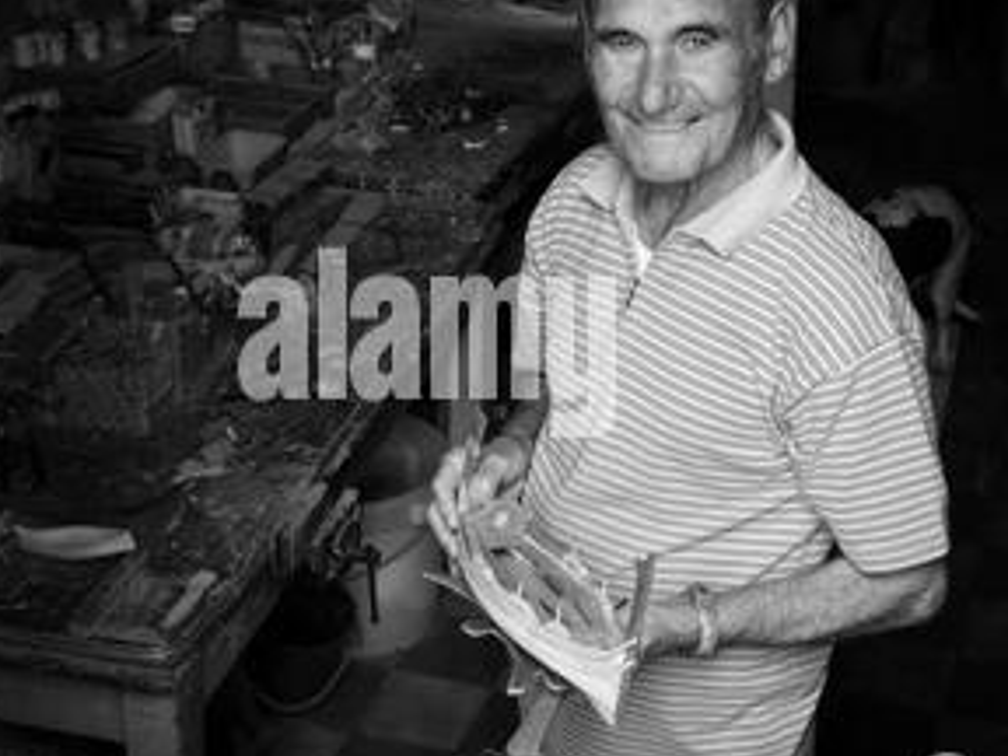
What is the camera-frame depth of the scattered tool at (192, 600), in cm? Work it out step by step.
Edge pixels: (213, 570), (163, 631)
True size parallel to the image plane ≈ 15.3 cm
Size in pixels = √((213 − 163)² + (631 − 570)²) = 79 px
Focal length ≈ 1690 px
Depth = focal length × true size / size in pixels = 1690 × 15.3 / 79 = 327.3 cm
